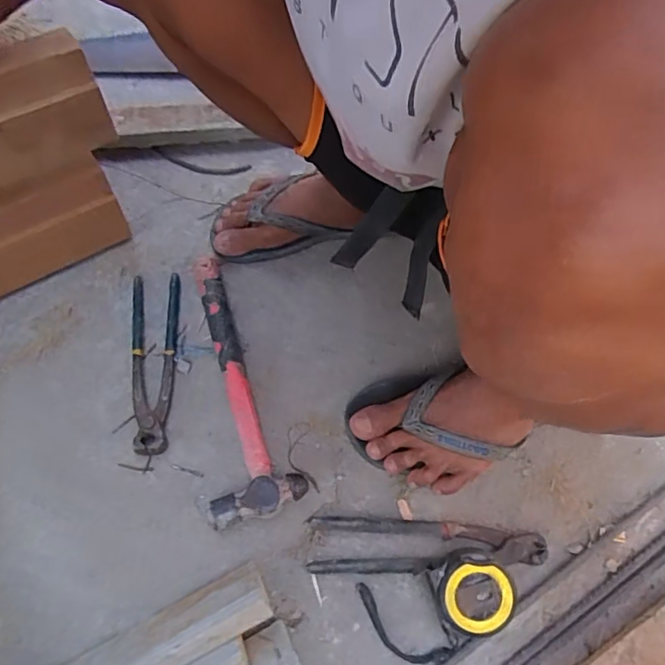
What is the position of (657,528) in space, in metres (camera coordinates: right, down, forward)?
(0.317, 0.191, 0.534)

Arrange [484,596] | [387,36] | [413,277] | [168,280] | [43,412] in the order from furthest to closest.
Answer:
[168,280]
[43,412]
[413,277]
[484,596]
[387,36]

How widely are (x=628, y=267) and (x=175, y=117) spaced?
73.4cm

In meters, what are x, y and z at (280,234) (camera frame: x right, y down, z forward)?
(-0.062, -0.115, 0.677)

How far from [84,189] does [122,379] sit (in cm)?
20.9

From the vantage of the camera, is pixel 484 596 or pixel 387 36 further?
pixel 484 596

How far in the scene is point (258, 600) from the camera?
1.510 feet

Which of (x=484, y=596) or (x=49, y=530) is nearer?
(x=484, y=596)

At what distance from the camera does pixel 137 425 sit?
59.0 centimetres

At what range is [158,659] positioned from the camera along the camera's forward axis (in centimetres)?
43.9

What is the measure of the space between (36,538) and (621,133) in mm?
585

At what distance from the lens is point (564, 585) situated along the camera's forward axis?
0.515 m

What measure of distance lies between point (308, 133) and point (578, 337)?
0.328 meters

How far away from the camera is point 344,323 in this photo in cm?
66.1

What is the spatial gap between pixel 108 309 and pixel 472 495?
45.5 cm

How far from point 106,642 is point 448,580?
299mm

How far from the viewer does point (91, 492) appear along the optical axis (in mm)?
561

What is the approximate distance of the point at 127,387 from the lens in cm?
61.2

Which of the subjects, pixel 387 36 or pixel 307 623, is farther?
pixel 307 623

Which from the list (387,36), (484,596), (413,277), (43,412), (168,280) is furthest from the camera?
(168,280)

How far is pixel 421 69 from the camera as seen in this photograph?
9.09 inches

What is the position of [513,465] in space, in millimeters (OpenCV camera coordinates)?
(188, 138, 575)

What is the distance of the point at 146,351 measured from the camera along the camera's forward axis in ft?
2.076
